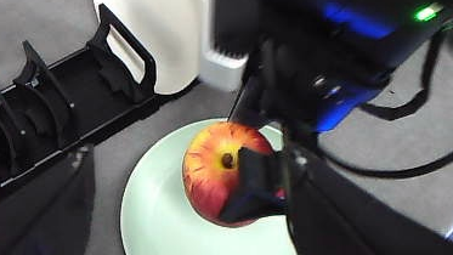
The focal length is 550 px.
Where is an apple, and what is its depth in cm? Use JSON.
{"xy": [211, 179], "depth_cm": 36.8}
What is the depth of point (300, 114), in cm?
33.6
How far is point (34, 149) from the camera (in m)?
0.558
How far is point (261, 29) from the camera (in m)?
0.308
